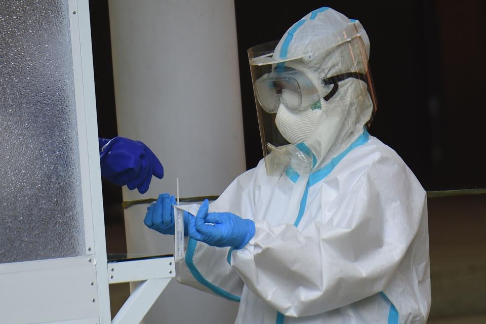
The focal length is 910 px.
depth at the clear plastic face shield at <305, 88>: 1.90m
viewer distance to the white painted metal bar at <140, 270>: 1.64m
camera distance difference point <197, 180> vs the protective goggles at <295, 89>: 0.56m
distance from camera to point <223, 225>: 1.76m
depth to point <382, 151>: 1.87m
